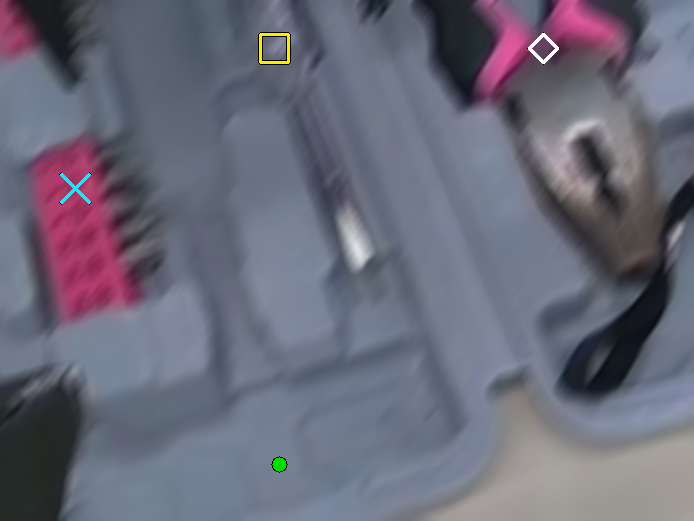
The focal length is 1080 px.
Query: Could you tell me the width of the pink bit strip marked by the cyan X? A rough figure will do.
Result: 17 mm.
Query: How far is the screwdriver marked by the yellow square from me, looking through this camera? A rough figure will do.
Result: 261 mm.
